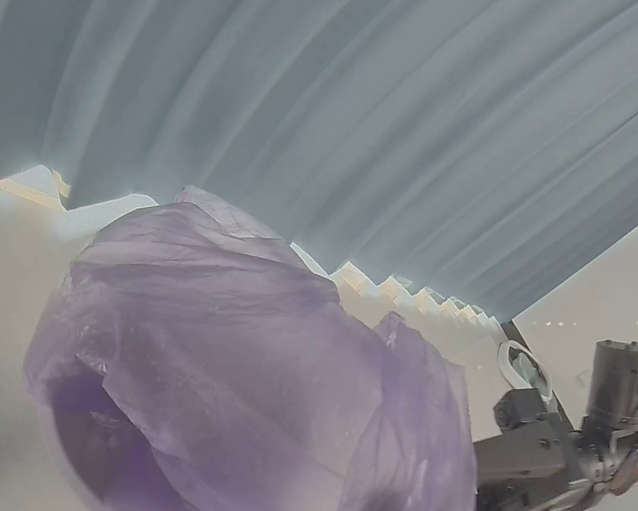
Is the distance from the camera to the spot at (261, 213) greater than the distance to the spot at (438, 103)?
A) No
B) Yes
B) Yes
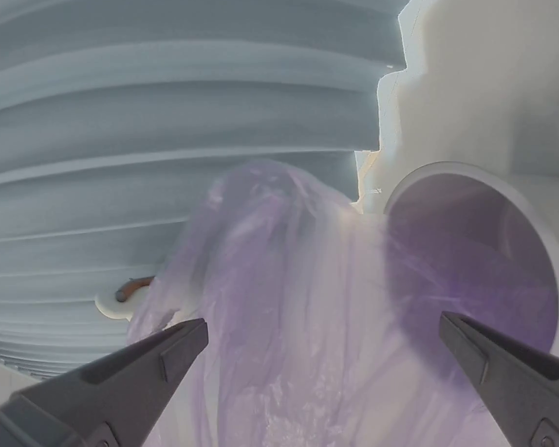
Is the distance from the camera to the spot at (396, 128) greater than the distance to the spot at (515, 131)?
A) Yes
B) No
A) Yes
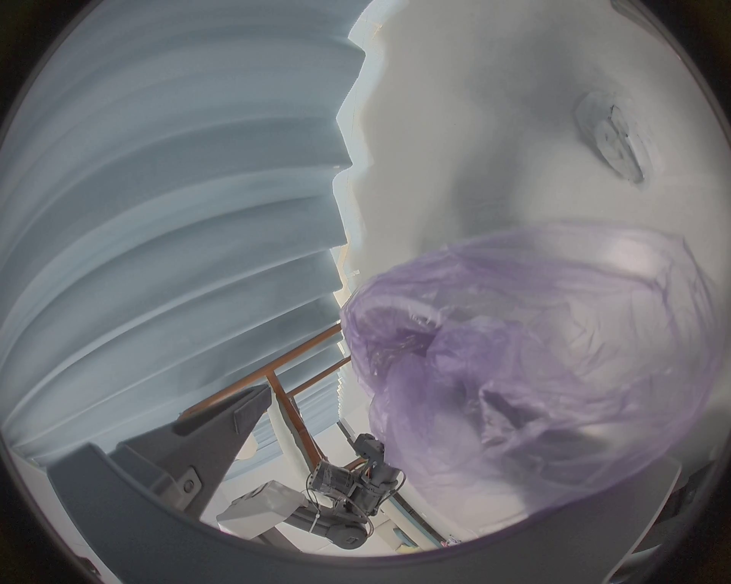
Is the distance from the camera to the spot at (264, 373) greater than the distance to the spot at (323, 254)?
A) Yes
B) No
B) No
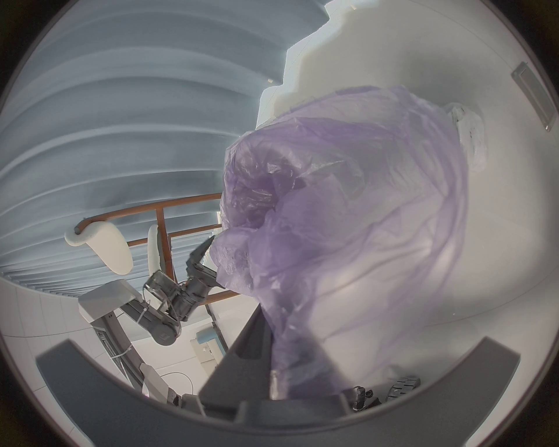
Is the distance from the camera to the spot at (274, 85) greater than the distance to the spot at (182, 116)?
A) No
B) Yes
B) Yes
